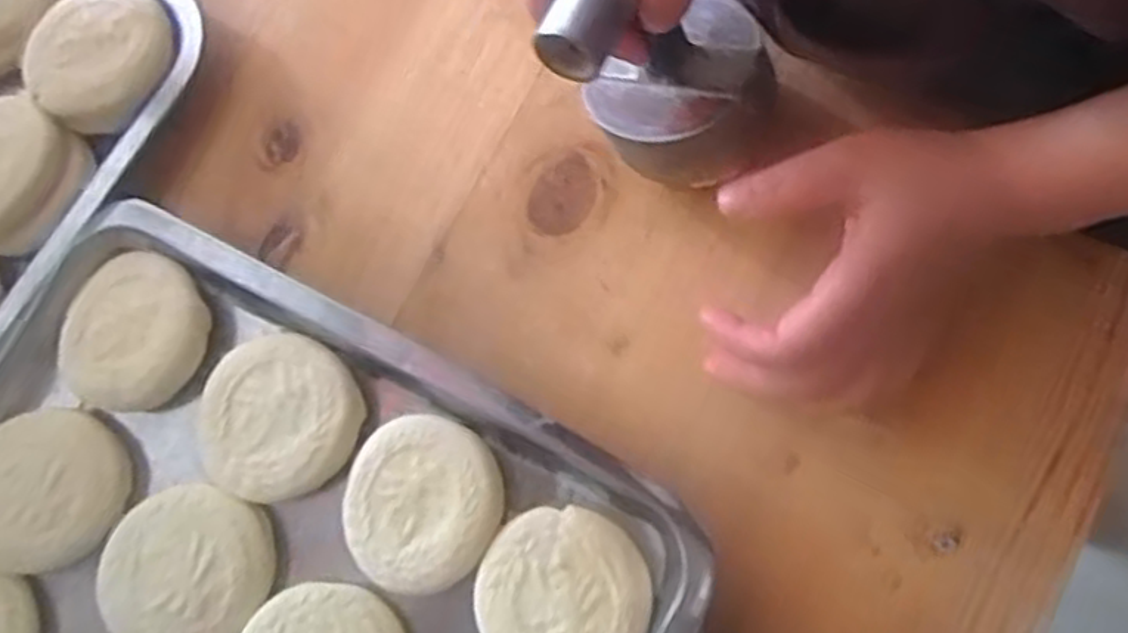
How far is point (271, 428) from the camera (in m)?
0.398
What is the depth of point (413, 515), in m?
0.385
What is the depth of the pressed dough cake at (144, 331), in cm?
42.1
